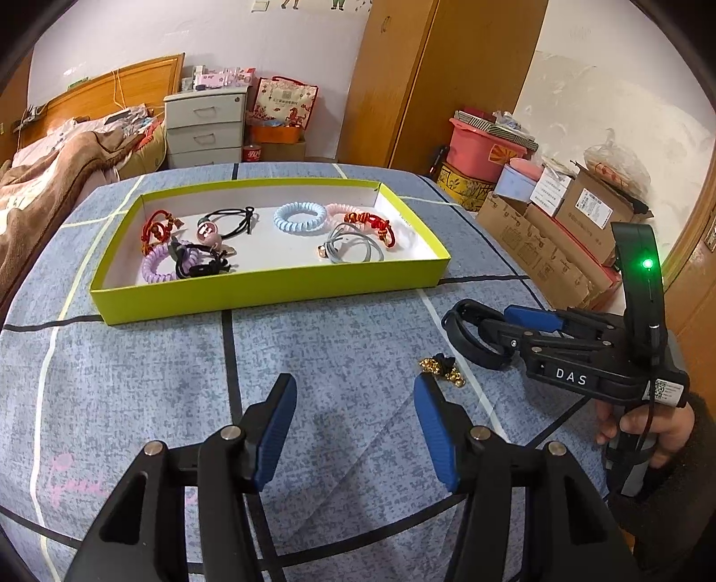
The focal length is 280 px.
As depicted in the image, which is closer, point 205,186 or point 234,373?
point 234,373

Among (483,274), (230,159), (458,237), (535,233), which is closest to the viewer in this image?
(483,274)

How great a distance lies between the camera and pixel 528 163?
2.561ft

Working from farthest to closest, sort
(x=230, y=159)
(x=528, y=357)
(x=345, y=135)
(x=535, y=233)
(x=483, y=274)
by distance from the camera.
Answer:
(x=345, y=135)
(x=230, y=159)
(x=535, y=233)
(x=483, y=274)
(x=528, y=357)

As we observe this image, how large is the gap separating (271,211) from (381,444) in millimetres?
242

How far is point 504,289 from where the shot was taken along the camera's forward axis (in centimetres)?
26.2

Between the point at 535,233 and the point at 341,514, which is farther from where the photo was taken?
the point at 535,233

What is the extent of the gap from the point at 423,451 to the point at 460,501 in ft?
0.126

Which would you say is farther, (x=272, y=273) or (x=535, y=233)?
(x=535, y=233)

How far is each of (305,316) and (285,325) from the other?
1.6cm

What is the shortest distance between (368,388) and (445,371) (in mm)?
53

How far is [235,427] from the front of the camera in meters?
0.075

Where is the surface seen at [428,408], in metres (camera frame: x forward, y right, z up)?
(0.098, 0.028, -0.038)

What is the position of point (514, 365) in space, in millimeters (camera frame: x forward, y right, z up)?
(195, 132, -47)

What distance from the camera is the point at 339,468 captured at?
12.3 centimetres

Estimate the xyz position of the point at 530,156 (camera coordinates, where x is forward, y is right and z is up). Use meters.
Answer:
(0.865, 0.755, 0.646)

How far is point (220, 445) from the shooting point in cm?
6.7

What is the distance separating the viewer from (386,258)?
0.816 feet

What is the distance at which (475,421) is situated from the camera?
0.156m

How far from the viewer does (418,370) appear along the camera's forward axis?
17.6 cm

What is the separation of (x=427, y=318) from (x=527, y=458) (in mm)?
152

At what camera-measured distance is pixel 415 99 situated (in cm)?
81.3

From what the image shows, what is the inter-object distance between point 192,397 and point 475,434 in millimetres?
140
